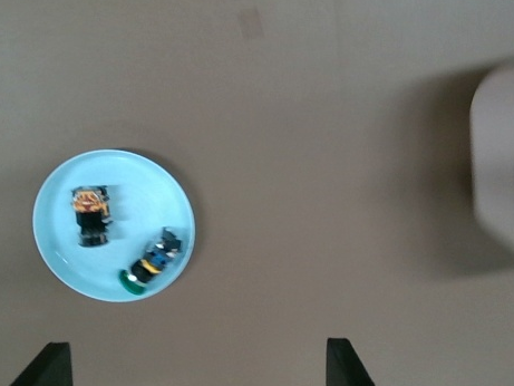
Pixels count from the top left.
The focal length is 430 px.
**Question:** So if I just push forward from here, do I pass within 3.9 cm of the light blue plate at pixel (147, 203)? (yes/no)
**Answer:** No

**Question:** how much further does the gripper need to advance to be level with the light blue plate at pixel (147, 203)
Roughly is fine.
**Answer:** That'd be 35 cm.

